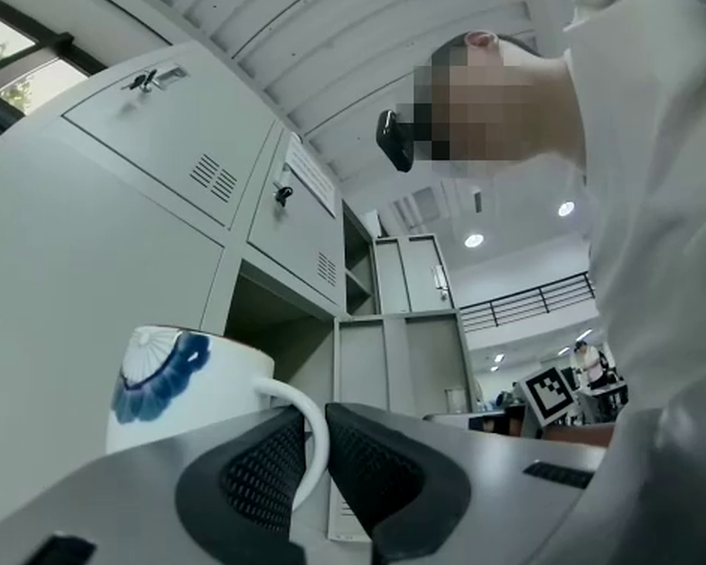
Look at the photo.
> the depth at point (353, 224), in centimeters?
83.5 centimeters
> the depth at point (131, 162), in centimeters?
16.3 centimeters
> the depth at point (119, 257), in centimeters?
14.0 centimeters
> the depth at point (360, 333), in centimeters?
46.1 centimeters
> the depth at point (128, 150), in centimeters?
16.0 centimeters
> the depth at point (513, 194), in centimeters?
445.2 centimeters
